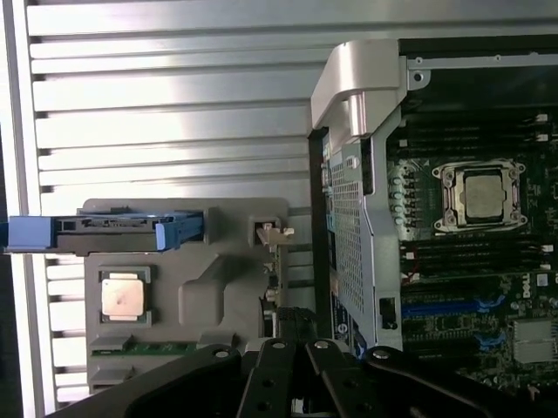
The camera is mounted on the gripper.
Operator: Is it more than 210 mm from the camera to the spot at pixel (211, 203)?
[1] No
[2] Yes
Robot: [2]
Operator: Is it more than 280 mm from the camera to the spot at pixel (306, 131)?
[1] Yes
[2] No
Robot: [1]
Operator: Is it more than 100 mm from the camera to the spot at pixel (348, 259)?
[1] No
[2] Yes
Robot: [2]
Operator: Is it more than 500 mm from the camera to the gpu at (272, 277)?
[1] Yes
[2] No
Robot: [2]
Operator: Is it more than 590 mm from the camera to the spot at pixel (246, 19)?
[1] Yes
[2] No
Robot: [2]
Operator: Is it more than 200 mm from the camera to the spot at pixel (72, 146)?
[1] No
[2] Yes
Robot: [2]
